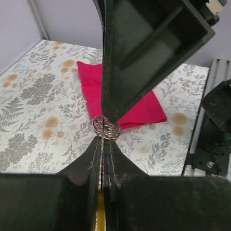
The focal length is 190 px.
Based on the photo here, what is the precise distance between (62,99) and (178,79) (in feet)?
1.23

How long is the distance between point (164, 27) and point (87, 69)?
1.772 ft

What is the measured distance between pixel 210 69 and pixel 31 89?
0.61 m

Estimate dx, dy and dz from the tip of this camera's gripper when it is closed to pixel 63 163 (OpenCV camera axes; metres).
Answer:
(-0.117, 0.098, 0.302)

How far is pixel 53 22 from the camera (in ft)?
2.64

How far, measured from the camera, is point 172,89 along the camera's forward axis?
57.6cm

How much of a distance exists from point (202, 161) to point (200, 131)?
0.08m

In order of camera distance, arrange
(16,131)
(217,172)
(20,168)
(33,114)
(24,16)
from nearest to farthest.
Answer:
(217,172)
(20,168)
(16,131)
(33,114)
(24,16)

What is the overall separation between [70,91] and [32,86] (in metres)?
0.15

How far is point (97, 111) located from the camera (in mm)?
517

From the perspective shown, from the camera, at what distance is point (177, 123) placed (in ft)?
1.64

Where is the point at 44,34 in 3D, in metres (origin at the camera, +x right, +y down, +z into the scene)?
(-0.333, -0.380, 0.867)

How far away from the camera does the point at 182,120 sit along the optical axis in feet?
1.65

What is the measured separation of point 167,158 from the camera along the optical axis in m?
0.44

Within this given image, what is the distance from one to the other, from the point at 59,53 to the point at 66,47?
43 mm

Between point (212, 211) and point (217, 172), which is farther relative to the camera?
point (217, 172)

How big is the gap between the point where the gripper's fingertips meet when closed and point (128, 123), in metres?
0.34

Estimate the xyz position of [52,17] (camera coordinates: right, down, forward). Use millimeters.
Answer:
(-272, -421, 790)

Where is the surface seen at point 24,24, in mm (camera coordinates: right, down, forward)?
(-385, -385, 769)

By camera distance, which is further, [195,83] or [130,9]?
[195,83]

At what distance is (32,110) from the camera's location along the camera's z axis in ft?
1.88

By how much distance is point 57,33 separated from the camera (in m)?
0.84

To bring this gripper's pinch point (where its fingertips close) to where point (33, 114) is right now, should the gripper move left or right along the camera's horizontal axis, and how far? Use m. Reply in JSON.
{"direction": "left", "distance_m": 0.240}

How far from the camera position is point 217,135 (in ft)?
1.36

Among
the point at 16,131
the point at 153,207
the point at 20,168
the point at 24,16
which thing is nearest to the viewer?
the point at 153,207

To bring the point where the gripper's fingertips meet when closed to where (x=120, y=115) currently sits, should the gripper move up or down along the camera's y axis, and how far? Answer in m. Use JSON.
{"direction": "up", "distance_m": 0.020}
